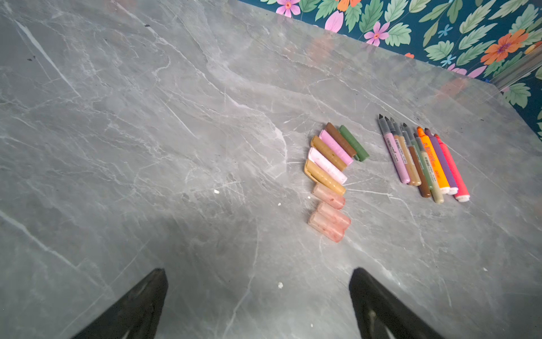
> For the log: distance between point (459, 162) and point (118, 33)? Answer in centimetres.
About 59.0 centimetres apart.
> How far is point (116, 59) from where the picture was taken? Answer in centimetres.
It's about 24.2 centimetres away.
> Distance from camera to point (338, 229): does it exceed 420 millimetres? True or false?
false
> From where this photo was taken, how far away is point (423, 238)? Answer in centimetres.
The depth is 24.5 centimetres.
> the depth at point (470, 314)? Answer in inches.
It's 8.5 inches away.
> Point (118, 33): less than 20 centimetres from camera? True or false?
false
